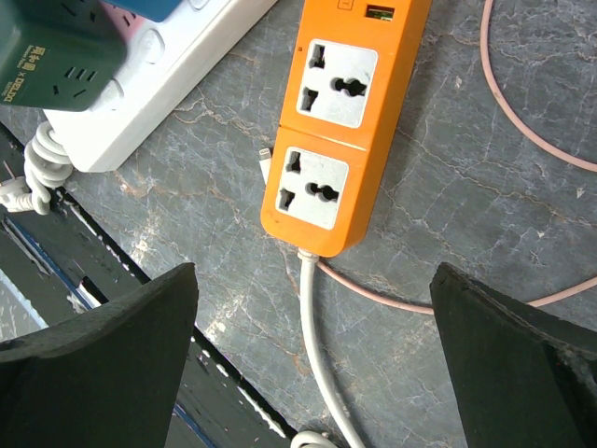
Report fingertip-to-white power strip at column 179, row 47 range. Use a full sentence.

Measured at the fingertips, my distance to the white power strip at column 179, row 47 is 14.9 cm.

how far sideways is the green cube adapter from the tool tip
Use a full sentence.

The lateral shift required before the jaws line up with the green cube adapter is 13.1 cm to the left.

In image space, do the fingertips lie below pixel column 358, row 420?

No.

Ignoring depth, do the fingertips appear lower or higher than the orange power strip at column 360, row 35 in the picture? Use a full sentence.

The fingertips are lower in the picture.

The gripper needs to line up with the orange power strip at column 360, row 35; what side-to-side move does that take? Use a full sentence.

The left-right offset of the orange power strip at column 360, row 35 with respect to the end effector is 1.9 cm to the right.

